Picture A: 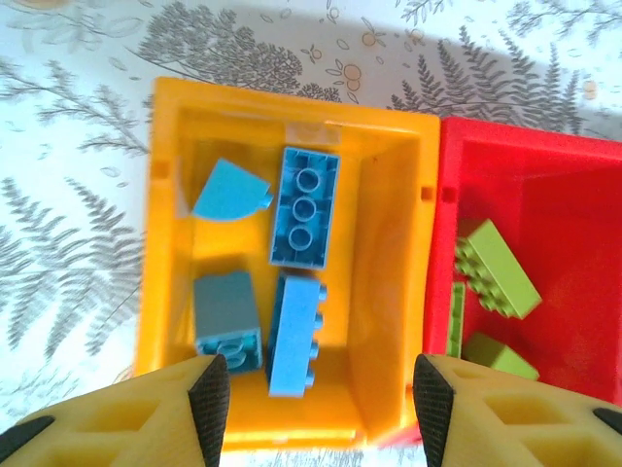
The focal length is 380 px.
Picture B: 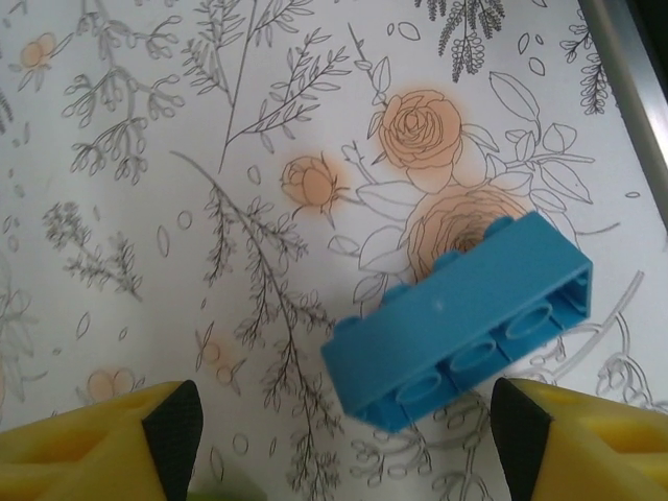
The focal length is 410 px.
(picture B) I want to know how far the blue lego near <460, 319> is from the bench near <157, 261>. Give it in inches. 4.3 inches
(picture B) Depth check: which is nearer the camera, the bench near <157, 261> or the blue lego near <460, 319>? The blue lego
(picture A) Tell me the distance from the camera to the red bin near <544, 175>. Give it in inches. 9.4 inches
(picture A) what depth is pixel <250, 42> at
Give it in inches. 8.8 inches
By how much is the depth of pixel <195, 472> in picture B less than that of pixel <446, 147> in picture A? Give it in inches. 1.2 inches
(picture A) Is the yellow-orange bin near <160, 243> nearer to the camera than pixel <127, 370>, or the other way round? The yellow-orange bin near <160, 243>
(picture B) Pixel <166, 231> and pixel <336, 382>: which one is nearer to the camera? Pixel <336, 382>
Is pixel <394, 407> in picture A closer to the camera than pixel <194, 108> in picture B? No
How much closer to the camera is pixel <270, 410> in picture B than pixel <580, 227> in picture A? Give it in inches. 3.5 inches
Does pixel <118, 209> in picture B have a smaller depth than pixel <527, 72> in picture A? Yes
